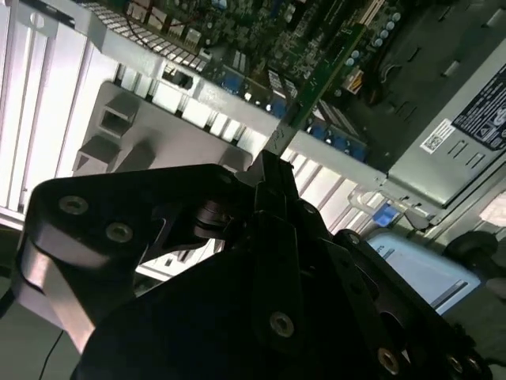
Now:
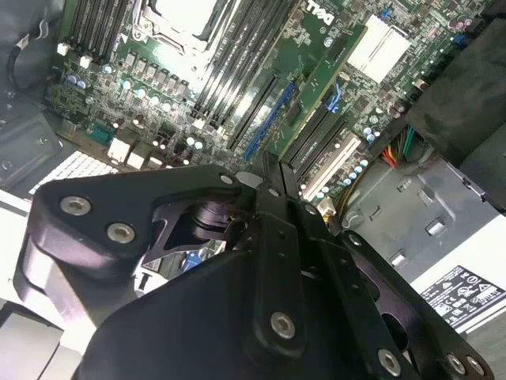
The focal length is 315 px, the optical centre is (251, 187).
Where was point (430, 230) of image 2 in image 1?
[490, 20]
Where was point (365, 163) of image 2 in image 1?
[398, 16]
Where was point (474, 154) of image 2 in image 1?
out of view
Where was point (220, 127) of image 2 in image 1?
out of view
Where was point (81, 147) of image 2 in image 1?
[99, 0]
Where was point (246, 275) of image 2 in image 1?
on the gripper
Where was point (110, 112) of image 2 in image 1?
out of view
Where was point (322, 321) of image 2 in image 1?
on the gripper
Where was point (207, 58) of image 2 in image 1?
out of view
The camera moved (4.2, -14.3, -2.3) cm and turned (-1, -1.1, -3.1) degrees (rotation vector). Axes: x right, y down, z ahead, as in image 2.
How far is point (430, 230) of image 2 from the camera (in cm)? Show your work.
Same point in image 1: (490, 20)
Lens distortion: small
Corrected for the turn = (490, 20) rotated by (1, 1.1, 3.1) degrees = (511, 24)
Parallax in y = 24 - 230 = -206 px
Pixels from centre = 24 - 187 = -163 px
Depth = (focal length * move down - pixels from centre * move ahead) / parallax = (315 * (-14.3) - (-163) * (-2.3)) / (-206) = (-4504.5 - 374.9) / (-206) = -4879.4 / (-206) = 23.7 cm
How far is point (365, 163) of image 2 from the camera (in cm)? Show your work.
Same point in image 1: (398, 16)
Lens distortion: small
Corrected for the turn = (398, 16) rotated by (1, 1.1, 3.1) degrees = (416, 16)
Parallax in y = 16 - 163 = -147 px
Pixels from centre = 16 - 187 = -171 px
Depth = (focal length * move down - pixels from centre * move ahead) / parallax = (315 * (-14.3) - (-171) * (-2.3)) / (-147) = (-4504.5 - 393.3) / (-147) = -4897.8 / (-147) = 33.3 cm
